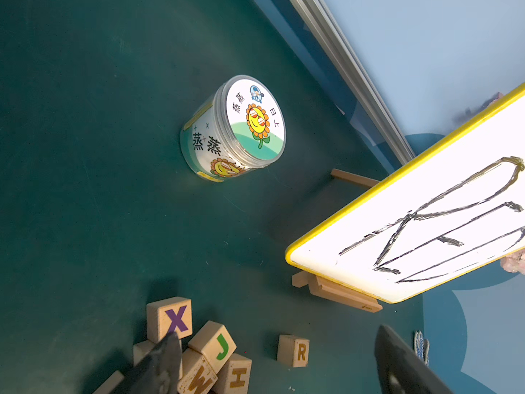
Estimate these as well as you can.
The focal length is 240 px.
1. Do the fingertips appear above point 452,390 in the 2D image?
Yes
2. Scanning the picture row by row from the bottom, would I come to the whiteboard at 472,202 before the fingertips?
No
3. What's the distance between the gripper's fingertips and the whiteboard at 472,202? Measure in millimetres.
276 mm
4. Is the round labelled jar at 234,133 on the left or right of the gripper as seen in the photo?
Left
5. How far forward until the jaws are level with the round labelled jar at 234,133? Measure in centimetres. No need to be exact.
15 cm
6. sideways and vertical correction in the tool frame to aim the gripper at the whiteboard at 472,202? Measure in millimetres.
214 mm right / 36 mm down
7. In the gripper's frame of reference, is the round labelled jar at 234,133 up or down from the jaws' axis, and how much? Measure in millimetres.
38 mm up
